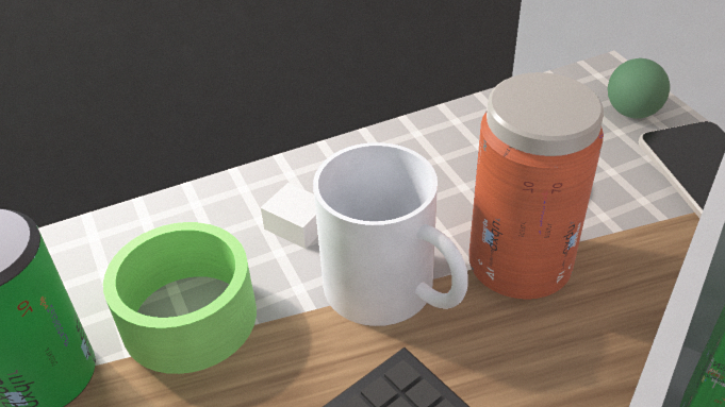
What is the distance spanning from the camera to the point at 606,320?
0.52 meters

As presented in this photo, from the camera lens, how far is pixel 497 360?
1.645ft

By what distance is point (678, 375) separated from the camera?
19.06 inches

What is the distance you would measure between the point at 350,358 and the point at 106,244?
0.22 meters

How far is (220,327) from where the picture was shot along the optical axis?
49.0 centimetres

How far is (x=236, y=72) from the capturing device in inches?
31.94

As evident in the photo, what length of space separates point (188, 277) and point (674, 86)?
1521 millimetres

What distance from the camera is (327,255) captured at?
0.50 m

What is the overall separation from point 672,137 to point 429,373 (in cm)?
32.8

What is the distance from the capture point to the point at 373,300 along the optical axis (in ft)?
1.66

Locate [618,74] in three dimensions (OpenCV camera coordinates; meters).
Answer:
(0.224, -0.113, 0.667)

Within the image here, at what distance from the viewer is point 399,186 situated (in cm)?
53.4

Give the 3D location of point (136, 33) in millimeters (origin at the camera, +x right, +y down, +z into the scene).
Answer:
(-212, -161, 737)

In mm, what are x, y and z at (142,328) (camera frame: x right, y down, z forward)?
(-134, 76, 474)

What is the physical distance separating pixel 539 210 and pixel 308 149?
0.843 feet

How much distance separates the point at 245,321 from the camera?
1.680 feet
